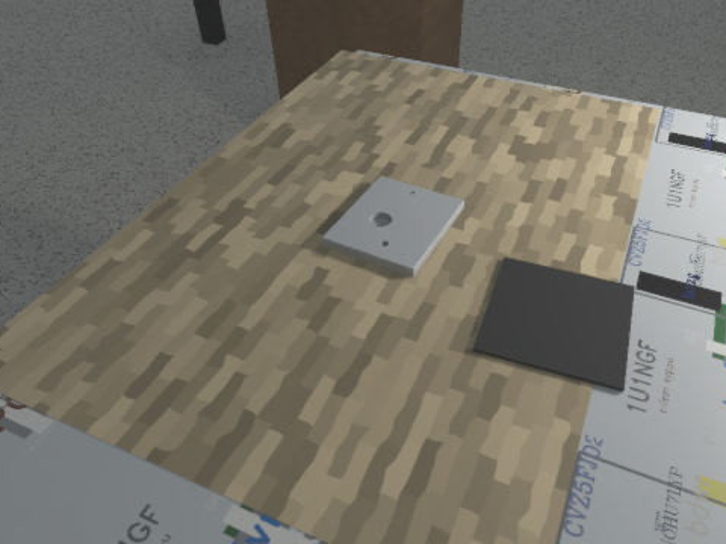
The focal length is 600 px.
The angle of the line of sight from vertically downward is 47°.
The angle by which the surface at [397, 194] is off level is 0°.
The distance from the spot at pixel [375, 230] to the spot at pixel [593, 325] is 8 in.
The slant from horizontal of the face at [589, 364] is 0°.
